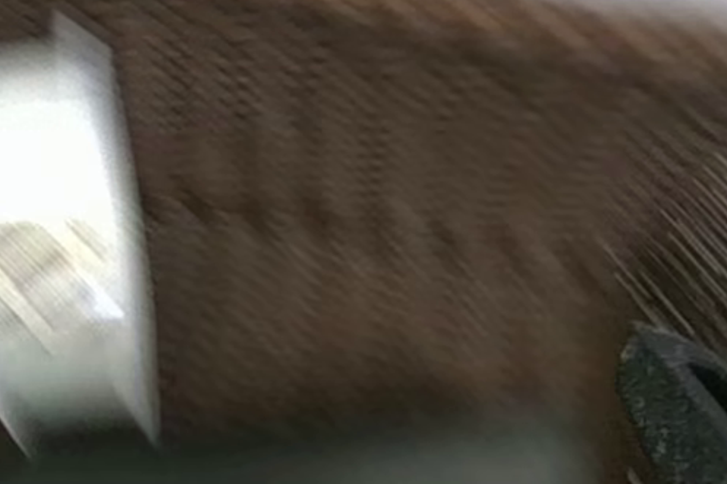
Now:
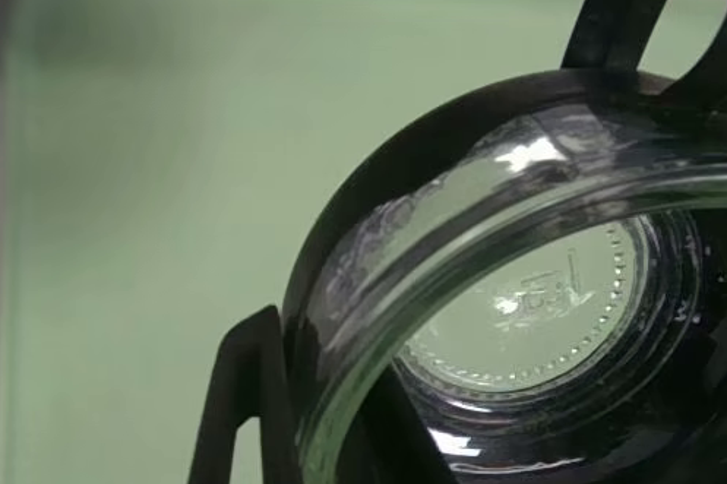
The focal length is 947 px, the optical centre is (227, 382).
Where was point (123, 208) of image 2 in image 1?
out of view
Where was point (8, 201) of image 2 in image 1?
out of view
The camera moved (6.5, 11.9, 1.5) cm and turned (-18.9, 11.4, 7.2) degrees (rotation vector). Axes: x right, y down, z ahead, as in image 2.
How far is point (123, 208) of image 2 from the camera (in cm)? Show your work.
In image 1: out of view, so can't triangulate
Estimated depth ≈ 30.1 cm
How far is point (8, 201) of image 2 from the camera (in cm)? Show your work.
In image 1: out of view, so can't triangulate
Estimated depth ≈ 29.5 cm
